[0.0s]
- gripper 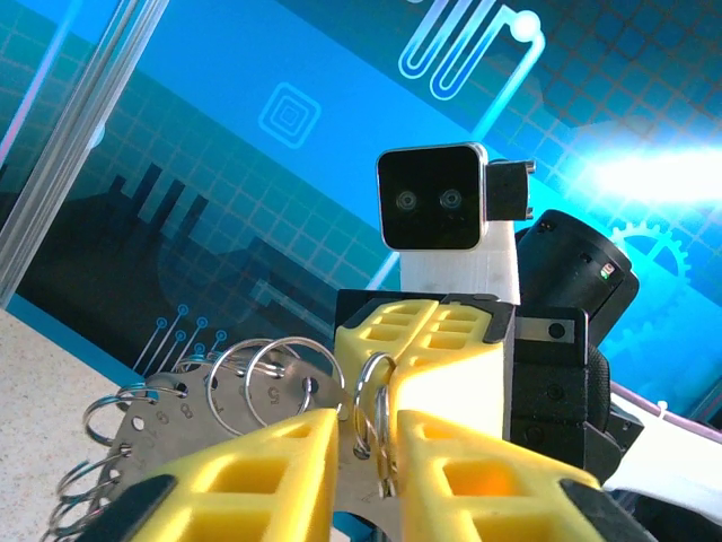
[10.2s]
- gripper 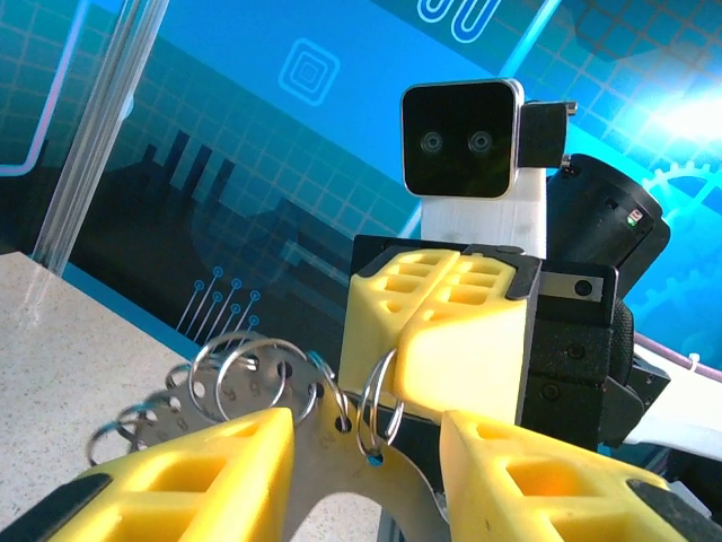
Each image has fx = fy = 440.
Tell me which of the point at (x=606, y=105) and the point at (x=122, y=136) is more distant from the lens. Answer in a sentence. Comparing how far the point at (x=606, y=105) and the point at (x=122, y=136) are from the camera, the farther is the point at (x=122, y=136).
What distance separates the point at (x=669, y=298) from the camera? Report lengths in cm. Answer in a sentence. Along the camera's viewing axis, the point at (x=669, y=298) is 61.6 cm out.
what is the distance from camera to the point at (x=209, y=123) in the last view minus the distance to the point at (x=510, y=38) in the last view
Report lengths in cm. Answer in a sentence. The point at (x=209, y=123) in the last view is farther from the camera than the point at (x=510, y=38) in the last view by 9.7 cm.
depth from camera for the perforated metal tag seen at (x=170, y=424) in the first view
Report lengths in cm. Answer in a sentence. The perforated metal tag seen at (x=170, y=424) in the first view is at a depth of 13.4 cm.
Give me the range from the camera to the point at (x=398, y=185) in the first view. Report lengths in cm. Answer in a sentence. The picture puts the point at (x=398, y=185) in the first view at a depth of 18.4 cm.
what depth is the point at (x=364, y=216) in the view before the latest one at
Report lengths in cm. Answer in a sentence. From where the picture was taken, the point at (x=364, y=216) in the view before the latest one is about 65.4 cm away.
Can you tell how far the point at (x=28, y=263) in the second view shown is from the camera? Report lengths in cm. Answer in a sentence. The point at (x=28, y=263) in the second view shown sits 69.5 cm from the camera.
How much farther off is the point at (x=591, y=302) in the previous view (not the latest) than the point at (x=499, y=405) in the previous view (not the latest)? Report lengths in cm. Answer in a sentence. Seen from the camera, the point at (x=591, y=302) in the previous view (not the latest) lies further off than the point at (x=499, y=405) in the previous view (not the latest) by about 11.5 cm.
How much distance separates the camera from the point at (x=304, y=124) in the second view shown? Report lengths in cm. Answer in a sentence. Relative to the camera, the point at (x=304, y=124) in the second view shown sits at a depth of 65.0 cm.
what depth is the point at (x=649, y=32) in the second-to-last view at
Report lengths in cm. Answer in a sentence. Seen from the camera, the point at (x=649, y=32) in the second-to-last view lies at a depth of 58.7 cm.
